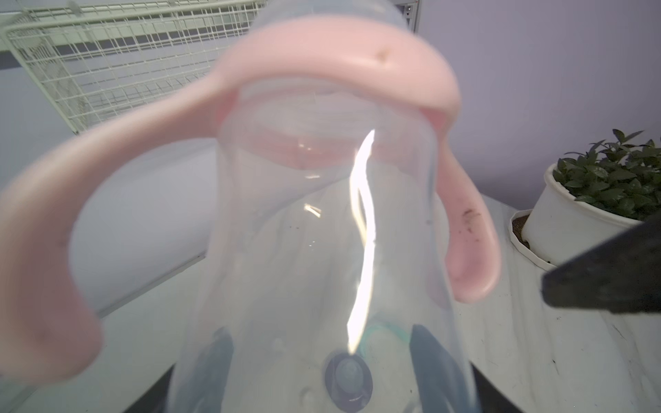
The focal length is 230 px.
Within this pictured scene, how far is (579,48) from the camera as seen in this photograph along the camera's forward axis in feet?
1.391

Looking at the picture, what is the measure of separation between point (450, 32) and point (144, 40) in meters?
0.630

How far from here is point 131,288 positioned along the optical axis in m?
0.459

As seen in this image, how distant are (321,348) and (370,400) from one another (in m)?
0.060

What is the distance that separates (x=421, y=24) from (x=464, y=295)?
0.732 metres

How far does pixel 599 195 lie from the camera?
35.4 cm

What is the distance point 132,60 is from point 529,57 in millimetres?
709

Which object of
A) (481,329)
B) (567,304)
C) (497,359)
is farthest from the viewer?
(481,329)

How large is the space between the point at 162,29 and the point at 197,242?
36.4 cm

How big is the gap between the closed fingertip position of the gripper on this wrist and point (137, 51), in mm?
405

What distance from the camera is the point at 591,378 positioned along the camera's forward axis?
1.033ft

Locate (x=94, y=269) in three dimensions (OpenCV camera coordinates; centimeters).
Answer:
(-40.0, 10.7, 40.3)

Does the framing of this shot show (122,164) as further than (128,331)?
No

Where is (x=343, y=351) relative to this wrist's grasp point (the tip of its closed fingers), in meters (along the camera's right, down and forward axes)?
(0.019, 0.095, 0.148)

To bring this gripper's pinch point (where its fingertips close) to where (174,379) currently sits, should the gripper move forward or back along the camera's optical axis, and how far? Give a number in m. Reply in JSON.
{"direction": "back", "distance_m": 0.045}

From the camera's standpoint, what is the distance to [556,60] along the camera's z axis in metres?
0.453

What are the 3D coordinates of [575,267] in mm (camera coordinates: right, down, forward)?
(80, 19, 74)

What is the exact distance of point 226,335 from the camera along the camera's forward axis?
69 mm

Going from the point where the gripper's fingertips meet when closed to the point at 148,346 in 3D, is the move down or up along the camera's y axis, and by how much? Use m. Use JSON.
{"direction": "down", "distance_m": 0.165}

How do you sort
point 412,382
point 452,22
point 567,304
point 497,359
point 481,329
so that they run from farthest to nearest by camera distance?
point 452,22
point 481,329
point 497,359
point 567,304
point 412,382

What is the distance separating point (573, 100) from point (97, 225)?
2.930ft

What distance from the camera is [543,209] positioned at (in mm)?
424

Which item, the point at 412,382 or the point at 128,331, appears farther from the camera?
the point at 128,331

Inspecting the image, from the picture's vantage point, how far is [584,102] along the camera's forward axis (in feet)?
1.469

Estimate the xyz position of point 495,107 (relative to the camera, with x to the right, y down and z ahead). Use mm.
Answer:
(410, -216, 559)

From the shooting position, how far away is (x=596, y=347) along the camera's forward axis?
34.1 centimetres
